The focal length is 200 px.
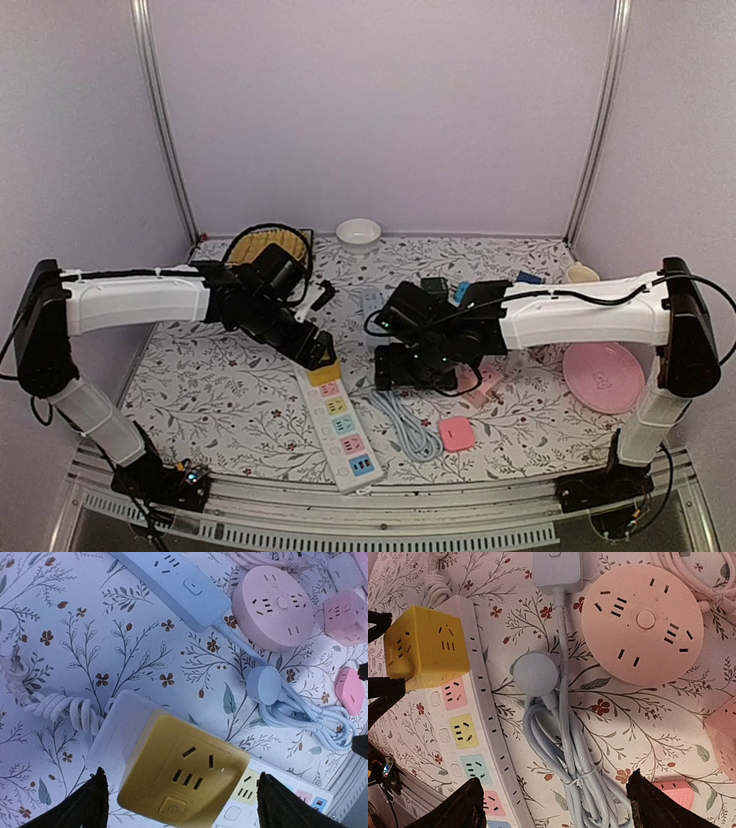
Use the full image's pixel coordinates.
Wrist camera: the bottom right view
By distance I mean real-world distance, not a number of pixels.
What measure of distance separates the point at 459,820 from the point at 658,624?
0.562ft

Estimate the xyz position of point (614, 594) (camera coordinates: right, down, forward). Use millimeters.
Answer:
(48, -73, 135)

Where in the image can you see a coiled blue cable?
(566, 759)

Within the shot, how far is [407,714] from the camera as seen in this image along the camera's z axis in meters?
0.253

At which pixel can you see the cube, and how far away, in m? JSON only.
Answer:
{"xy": [423, 646], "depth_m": 0.123}

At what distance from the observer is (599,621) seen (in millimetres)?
140

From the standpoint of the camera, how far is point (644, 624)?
0.130 m

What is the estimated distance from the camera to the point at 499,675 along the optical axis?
0.652 ft

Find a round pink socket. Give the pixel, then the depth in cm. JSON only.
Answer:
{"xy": [644, 624], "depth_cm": 13.0}

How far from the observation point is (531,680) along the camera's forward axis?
153 mm

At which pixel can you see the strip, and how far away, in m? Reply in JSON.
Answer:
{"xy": [486, 724], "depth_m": 0.176}

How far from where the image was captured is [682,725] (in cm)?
15.2

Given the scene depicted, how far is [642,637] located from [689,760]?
0.421ft

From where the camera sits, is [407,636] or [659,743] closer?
[407,636]

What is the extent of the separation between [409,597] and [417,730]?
219 mm

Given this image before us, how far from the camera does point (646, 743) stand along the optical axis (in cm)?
16.3

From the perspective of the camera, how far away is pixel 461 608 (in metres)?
0.176

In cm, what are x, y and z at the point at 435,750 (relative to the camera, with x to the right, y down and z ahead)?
(-17.0, 8.9, 23.8)

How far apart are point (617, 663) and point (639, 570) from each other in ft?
0.259

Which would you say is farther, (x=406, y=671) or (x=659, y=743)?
(x=659, y=743)

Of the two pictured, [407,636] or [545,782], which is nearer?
[407,636]
